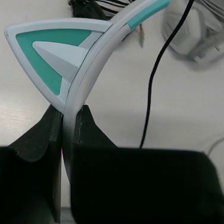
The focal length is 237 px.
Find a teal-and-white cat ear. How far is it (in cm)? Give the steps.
Position in the image: (50, 53)
Edges: (10, 26), (80, 64)
Apparent size = sqrt((80 - 10)**2 + (64 - 26)**2) = 80 px
True size ~ 3.9 cm
Depth = focal length * true size / apparent size = 237 * 3.9 / 80 = 11.6 cm
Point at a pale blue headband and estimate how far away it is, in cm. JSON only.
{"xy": [146, 8], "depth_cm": 10.9}
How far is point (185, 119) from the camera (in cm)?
54.1
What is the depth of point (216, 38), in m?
0.49
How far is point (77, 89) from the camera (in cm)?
12.0
